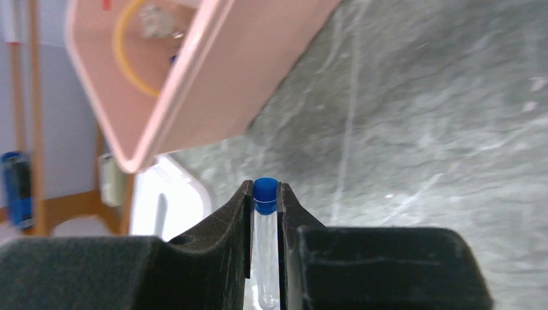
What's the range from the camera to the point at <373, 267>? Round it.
3 cm
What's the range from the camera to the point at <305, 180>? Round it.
31 cm
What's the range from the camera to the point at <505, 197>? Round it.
20 cm
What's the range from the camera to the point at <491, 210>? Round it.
21 cm
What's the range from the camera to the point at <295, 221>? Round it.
9 cm
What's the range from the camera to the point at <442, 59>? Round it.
21 cm
